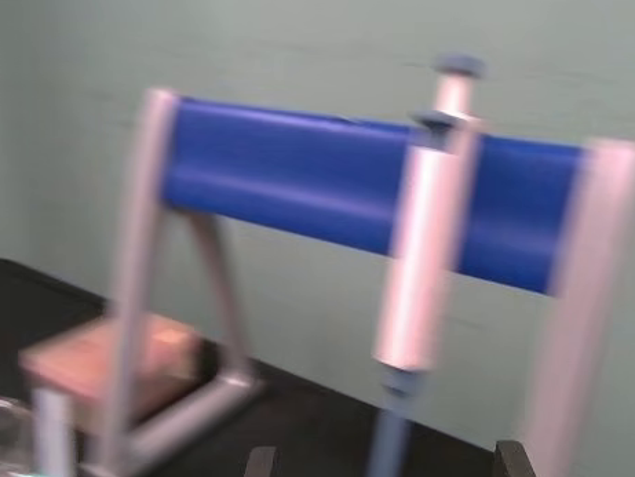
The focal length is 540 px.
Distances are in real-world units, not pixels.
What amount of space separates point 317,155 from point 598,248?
0.508ft

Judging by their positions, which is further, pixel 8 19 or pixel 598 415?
pixel 8 19

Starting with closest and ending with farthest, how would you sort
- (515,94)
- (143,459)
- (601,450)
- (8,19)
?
(143,459) → (515,94) → (601,450) → (8,19)

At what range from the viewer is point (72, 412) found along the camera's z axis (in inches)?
17.73

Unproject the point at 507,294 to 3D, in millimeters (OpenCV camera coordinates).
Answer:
(236, 69, 656)

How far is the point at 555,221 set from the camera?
0.239 metres

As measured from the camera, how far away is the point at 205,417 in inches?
17.77

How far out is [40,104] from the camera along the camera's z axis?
1.132m

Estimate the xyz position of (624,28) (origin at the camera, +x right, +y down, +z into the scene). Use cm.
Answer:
(30.0, -20.6, 52.1)

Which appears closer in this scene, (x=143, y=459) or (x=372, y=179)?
(x=372, y=179)

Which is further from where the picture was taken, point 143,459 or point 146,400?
point 146,400

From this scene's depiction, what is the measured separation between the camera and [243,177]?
0.336 m

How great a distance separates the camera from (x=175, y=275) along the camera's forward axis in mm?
1039

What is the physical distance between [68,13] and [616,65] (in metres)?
0.899

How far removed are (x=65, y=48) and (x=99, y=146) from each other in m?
0.180

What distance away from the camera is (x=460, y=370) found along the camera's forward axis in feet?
2.380

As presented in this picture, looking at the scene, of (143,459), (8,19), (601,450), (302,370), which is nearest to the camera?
(143,459)

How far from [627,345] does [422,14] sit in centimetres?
45.0

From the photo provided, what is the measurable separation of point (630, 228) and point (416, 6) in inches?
13.69

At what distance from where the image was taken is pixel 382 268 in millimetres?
762

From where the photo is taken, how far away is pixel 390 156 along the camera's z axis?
28.4 cm

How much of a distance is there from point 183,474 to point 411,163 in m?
0.293

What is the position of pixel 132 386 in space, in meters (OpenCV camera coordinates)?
(-0.128, 0.104, 0.381)
